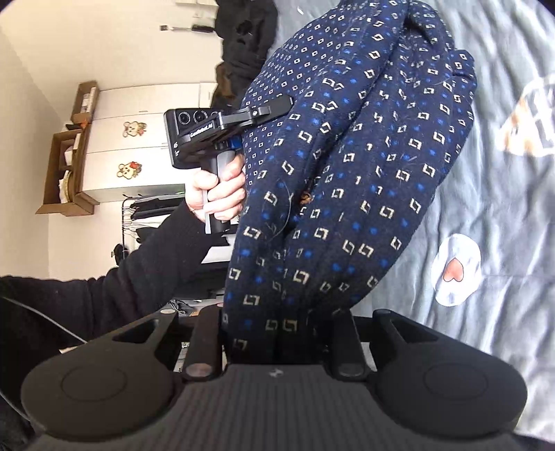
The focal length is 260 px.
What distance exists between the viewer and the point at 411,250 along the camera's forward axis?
0.219m

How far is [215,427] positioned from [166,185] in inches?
91.67

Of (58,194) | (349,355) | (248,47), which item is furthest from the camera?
(58,194)

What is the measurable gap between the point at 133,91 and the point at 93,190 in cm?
108.3

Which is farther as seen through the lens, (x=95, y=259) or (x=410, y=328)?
(x=95, y=259)

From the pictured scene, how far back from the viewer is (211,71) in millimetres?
2291

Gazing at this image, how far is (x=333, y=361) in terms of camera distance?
0.063 meters

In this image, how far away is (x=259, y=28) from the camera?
61.5 centimetres

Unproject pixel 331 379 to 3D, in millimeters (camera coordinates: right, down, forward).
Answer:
(14, 35, 54)

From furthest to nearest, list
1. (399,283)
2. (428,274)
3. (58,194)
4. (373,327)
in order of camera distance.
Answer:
(58,194) > (399,283) > (428,274) > (373,327)

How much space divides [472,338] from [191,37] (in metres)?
2.567

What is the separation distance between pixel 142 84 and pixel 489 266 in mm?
3150

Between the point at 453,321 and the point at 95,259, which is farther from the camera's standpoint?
the point at 95,259

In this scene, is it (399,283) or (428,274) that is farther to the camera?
(399,283)

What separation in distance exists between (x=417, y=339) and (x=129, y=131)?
2.611 m

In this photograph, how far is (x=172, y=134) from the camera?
10.50 inches

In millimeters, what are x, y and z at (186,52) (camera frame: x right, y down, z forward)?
(-843, -1736, 1913)

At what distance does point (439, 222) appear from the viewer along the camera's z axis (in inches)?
7.44

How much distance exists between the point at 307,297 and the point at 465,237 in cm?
15.4

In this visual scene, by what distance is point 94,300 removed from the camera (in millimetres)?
344

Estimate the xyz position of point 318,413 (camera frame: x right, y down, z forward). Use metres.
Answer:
(0.009, 0.037, 0.043)

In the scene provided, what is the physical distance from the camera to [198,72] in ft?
7.428

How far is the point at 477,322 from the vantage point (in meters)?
0.149
